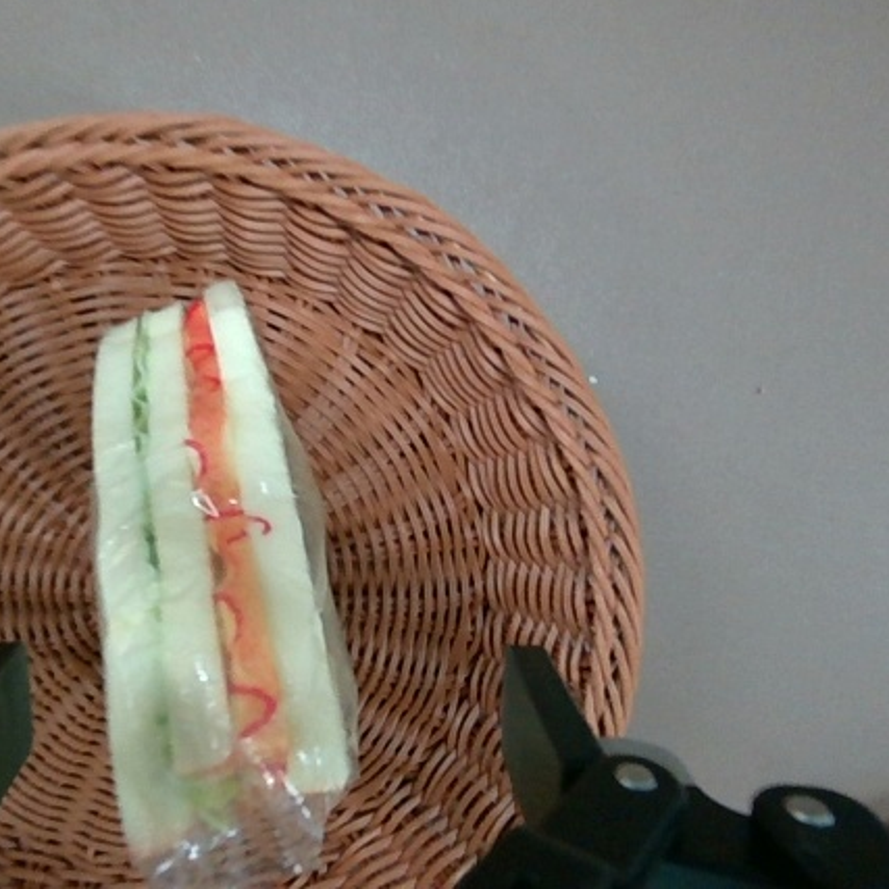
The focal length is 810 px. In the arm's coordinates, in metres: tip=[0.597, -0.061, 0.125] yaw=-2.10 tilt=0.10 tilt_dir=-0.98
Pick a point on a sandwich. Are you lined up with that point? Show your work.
Sandwich: at (205, 598)
Where the gripper would land: (273, 641)
Gap right in the image ≈ -0.015 m
Gap up in the image ≈ 0.008 m
Image right, in the arm's axes = (cos(yaw), sin(yaw)) = (cos(-2.10), sin(-2.10)) = (-0.505, -0.863)
Image up, in the arm's axes = (-sin(yaw), cos(yaw)) = (0.863, -0.505)
Move = gap right × image right + gap up × image up = -0.015 × (-0.505, -0.863) + 0.008 × (0.863, -0.505) = (0.014, 0.009) m
Goal = tip + move = (0.597, -0.061) + (0.014, 0.009) = (0.611, -0.052) m
Distance to move = √(0.014² + 0.009²) = 0.017 m
Lined up (within 0.02 m)? 0.017 < 0.02, so yes
